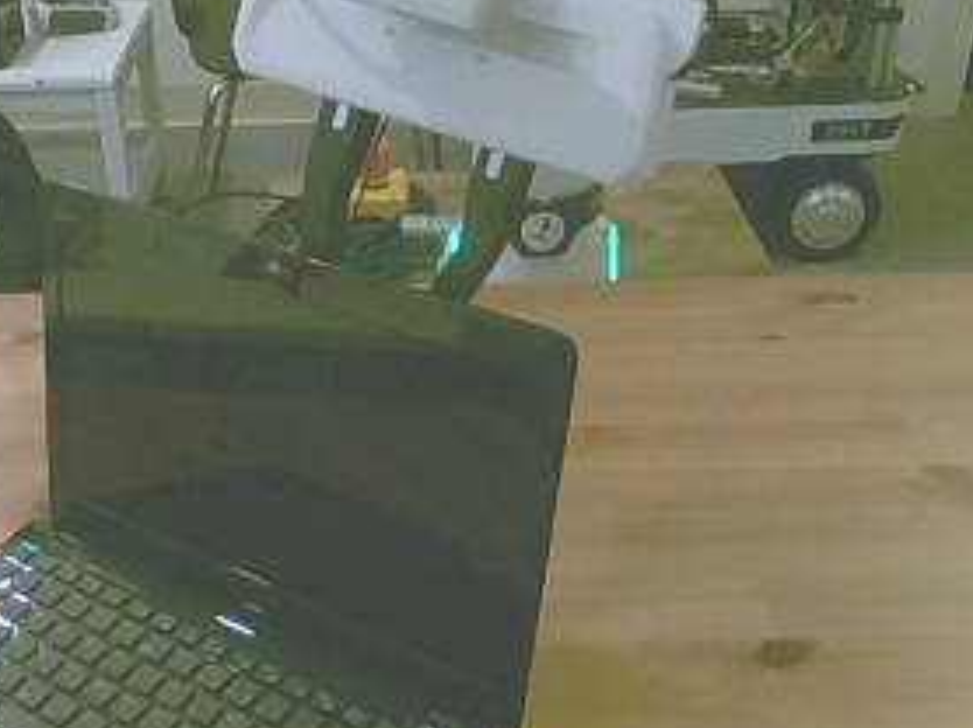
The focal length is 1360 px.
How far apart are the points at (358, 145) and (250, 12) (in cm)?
7.7
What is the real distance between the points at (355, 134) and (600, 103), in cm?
11.5
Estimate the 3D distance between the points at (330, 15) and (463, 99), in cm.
7.5
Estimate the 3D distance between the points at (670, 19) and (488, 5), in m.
0.075
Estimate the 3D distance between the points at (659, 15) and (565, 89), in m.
0.046
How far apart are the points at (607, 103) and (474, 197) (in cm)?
6.9
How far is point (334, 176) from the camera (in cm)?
60.9
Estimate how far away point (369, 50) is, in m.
0.589
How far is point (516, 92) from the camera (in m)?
0.561
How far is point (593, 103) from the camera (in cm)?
54.7
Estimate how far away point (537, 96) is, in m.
0.557
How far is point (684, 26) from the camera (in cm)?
54.2
